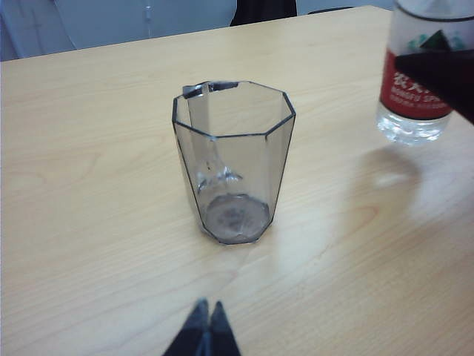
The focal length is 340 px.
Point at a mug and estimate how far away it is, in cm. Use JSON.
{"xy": [233, 159], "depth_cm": 20.2}
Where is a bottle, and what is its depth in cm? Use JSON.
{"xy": [411, 122], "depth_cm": 29.8}
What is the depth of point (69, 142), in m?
0.37
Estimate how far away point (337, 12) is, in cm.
82.3
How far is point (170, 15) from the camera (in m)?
1.72
